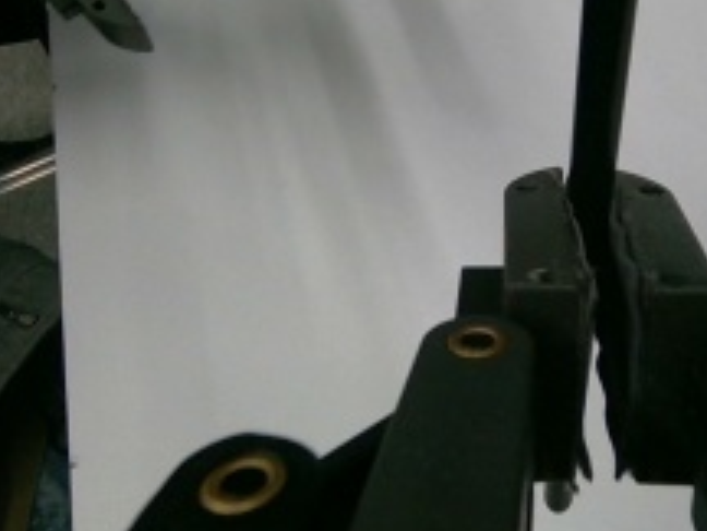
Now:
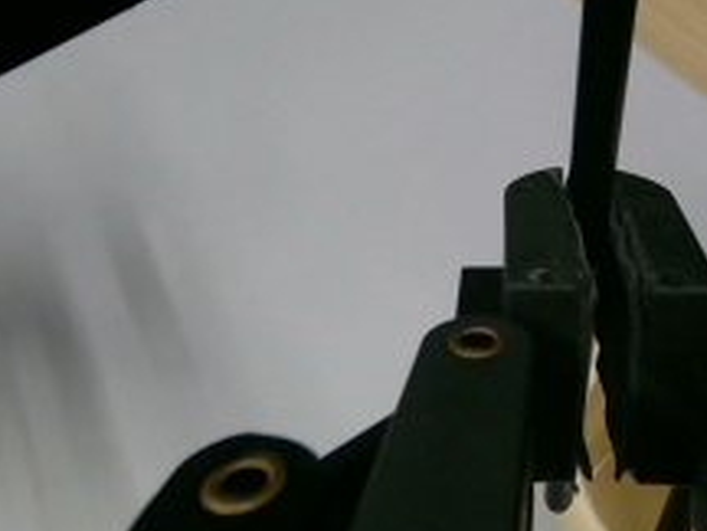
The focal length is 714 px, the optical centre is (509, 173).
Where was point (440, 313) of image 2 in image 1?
out of view
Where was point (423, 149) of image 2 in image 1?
out of view
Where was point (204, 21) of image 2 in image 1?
out of view
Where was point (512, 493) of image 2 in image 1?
on the gripper
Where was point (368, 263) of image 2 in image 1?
out of view
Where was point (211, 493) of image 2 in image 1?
on the gripper
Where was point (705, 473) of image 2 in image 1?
on the gripper
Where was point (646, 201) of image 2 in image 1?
on the gripper
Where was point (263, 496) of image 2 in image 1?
on the gripper
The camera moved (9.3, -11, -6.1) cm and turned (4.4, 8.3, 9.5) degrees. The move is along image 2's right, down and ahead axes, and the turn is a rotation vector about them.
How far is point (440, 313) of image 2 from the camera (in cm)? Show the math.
In image 1: out of view, so can't triangulate
Depth ≈ 36.5 cm
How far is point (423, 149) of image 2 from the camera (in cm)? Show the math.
In image 1: out of view, so can't triangulate
Depth ≈ 42.9 cm
